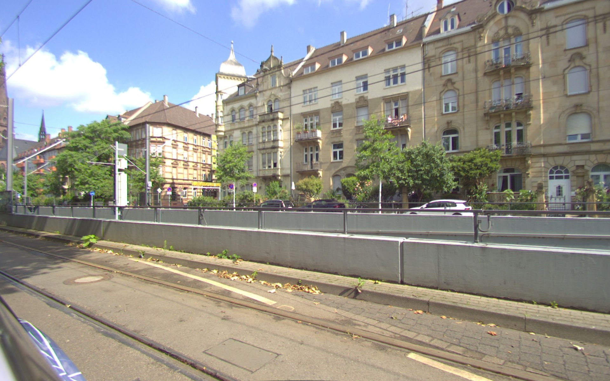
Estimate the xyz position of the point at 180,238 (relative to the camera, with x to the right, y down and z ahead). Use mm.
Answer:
(-2998, 1197, 7939)

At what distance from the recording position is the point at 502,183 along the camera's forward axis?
2700cm

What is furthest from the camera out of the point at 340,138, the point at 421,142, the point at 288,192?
the point at 288,192

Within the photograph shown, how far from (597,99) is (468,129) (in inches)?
336

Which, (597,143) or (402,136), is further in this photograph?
(402,136)

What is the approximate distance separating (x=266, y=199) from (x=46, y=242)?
2558 centimetres

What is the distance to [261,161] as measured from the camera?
137 feet

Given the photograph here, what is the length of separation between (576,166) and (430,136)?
1096 cm

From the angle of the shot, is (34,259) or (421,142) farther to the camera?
(421,142)

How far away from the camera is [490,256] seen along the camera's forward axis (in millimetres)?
10861

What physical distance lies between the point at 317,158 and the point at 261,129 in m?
9.20

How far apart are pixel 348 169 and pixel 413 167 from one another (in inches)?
437

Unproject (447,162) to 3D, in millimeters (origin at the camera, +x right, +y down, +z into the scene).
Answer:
(11195, -2020, 24071)

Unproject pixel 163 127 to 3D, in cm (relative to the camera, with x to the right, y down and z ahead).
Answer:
(-2601, -1147, 6022)

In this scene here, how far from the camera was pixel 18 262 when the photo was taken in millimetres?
8164

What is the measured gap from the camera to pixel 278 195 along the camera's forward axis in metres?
33.9

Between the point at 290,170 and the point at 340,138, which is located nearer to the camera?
the point at 340,138

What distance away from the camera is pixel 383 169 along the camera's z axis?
2220cm

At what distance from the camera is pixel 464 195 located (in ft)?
93.3

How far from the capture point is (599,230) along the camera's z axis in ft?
30.4

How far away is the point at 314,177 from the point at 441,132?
47.9ft

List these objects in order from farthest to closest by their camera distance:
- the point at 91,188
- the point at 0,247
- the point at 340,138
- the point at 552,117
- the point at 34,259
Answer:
the point at 91,188 > the point at 340,138 > the point at 552,117 > the point at 0,247 > the point at 34,259

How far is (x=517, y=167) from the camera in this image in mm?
26259
